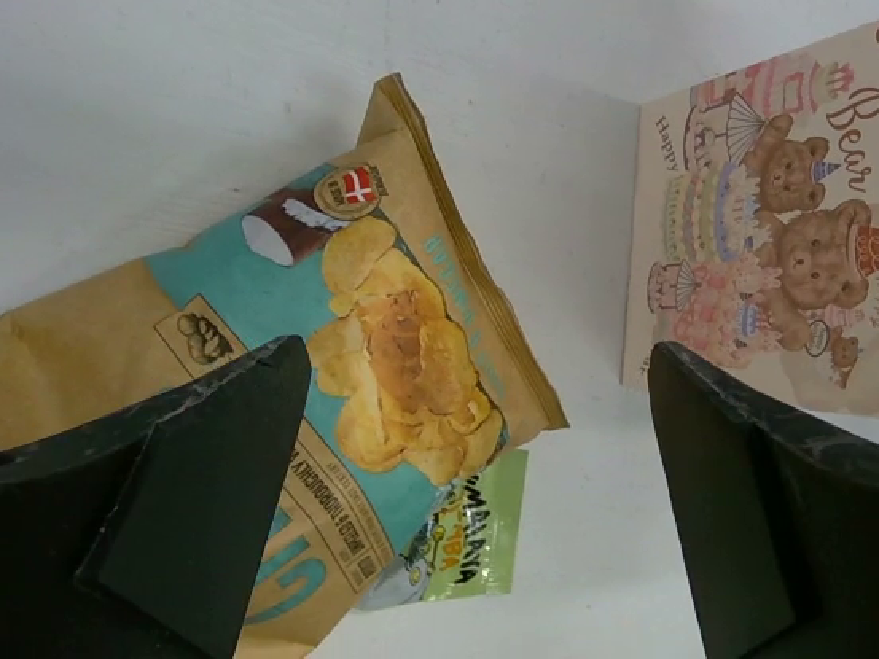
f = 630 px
The camera sees the chip bag located at (367, 405) at a depth of 25.2 cm.
Relative to the gripper, the chip bag located at (367, 405) is on the left.
